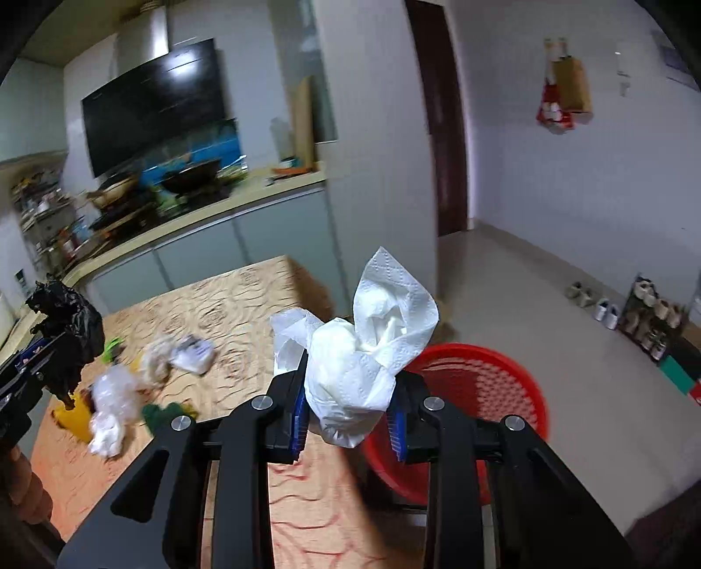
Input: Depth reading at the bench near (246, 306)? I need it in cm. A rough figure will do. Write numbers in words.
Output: forty-six centimetres
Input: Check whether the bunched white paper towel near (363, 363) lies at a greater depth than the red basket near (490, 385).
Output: no
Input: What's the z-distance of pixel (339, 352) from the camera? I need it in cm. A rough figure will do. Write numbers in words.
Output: eight centimetres
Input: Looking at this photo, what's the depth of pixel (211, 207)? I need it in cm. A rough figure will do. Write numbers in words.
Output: ninety centimetres
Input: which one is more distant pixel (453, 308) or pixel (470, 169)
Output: pixel (470, 169)
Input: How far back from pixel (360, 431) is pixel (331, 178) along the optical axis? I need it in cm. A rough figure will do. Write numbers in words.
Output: eighty-five centimetres
